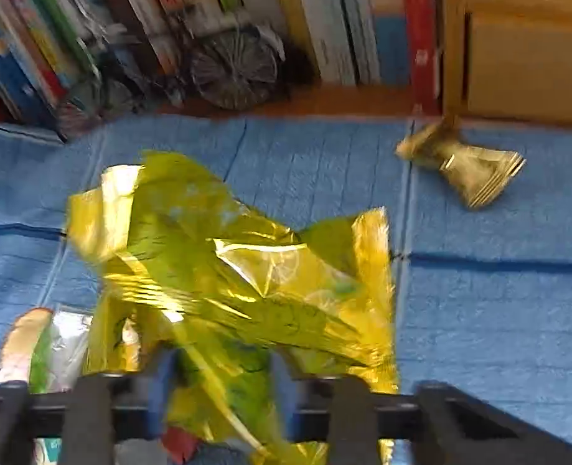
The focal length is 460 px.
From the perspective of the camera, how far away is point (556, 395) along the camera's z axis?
0.178 m

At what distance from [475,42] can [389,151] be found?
88mm

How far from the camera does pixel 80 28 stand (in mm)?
305

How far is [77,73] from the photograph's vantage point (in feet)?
1.092

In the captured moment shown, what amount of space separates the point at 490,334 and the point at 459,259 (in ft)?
0.142

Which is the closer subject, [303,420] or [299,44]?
[303,420]

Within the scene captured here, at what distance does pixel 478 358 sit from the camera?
0.198m

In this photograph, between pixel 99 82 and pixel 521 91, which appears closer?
pixel 521 91

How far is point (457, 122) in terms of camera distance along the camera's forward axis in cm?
28.3

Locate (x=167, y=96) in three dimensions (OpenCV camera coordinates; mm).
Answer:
(-89, -105, 337)

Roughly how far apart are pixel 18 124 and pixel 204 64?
0.618 feet

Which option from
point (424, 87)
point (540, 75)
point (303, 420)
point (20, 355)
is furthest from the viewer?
point (424, 87)

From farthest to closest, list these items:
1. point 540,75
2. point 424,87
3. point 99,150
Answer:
point 99,150 → point 424,87 → point 540,75

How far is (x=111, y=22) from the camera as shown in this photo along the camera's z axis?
303mm

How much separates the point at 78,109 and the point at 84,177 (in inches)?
2.51

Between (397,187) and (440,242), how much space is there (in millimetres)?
44

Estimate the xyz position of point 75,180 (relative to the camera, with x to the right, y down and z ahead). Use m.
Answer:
(-0.152, -0.039, 0.311)

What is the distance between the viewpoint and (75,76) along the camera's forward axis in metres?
0.335

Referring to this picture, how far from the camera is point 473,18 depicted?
234 mm

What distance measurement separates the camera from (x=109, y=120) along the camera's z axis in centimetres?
33.2

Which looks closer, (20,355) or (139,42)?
(20,355)

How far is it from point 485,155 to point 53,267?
0.274 meters

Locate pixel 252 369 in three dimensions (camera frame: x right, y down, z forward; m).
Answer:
(-0.010, 0.042, 0.137)
